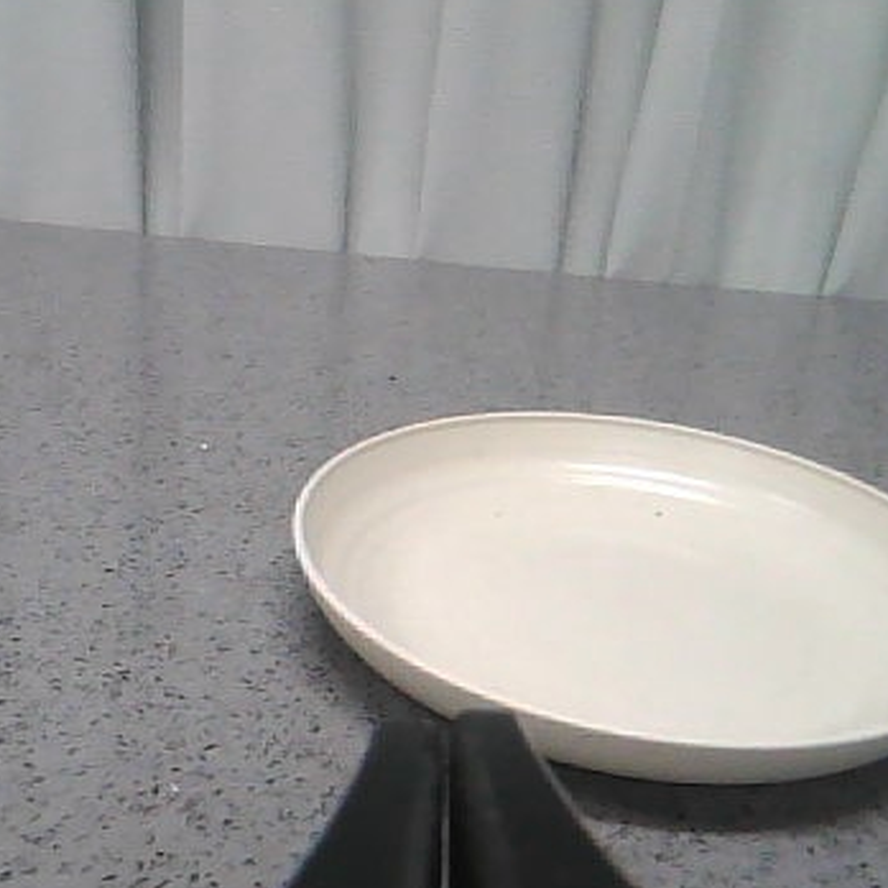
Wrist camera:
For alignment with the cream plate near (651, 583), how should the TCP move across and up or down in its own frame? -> It's 0.069 metres to the right and 0.097 metres down.
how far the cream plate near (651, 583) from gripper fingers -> The gap is 0.272 metres.
